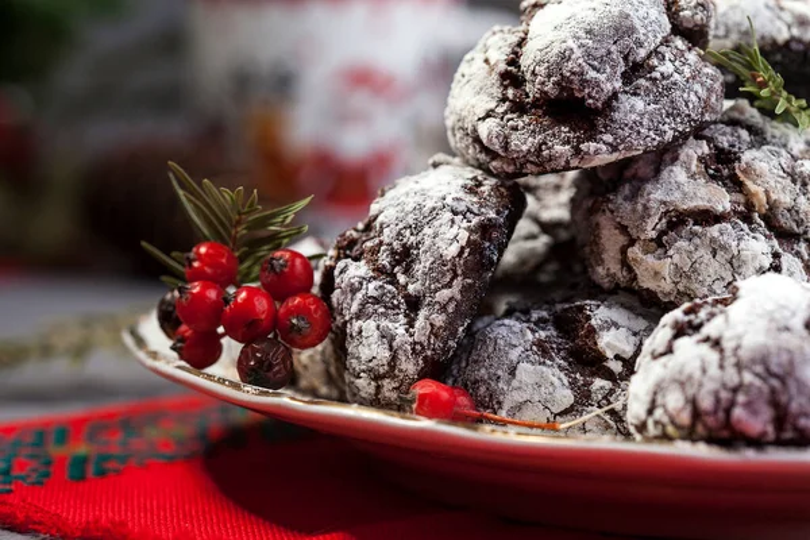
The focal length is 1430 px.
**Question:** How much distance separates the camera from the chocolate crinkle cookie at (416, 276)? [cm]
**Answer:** About 24.5 centimetres

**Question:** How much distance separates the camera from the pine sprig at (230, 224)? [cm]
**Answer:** About 27.5 centimetres

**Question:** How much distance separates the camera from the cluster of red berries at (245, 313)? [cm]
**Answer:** About 25.5 centimetres

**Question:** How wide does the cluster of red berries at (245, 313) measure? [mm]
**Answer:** About 31 millimetres

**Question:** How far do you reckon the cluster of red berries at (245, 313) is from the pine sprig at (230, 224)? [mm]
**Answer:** About 27 millimetres

